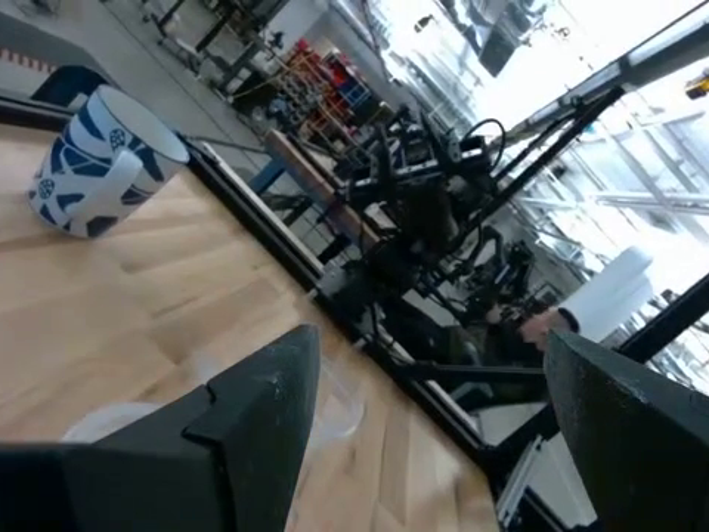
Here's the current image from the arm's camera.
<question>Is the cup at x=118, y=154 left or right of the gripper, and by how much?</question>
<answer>Left: 22.9 cm.</answer>
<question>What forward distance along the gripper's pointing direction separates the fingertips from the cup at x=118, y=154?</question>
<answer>~28.3 cm.</answer>
